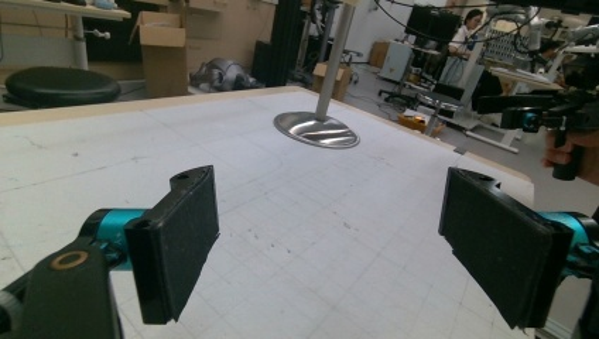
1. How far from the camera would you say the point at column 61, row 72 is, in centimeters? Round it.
107 cm
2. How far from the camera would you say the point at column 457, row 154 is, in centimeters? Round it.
57 cm
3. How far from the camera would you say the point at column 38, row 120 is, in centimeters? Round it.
36 cm
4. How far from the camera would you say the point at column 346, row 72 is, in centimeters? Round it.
293 cm
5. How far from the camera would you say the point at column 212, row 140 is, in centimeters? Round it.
40 cm
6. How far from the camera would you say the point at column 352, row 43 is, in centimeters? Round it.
422 cm
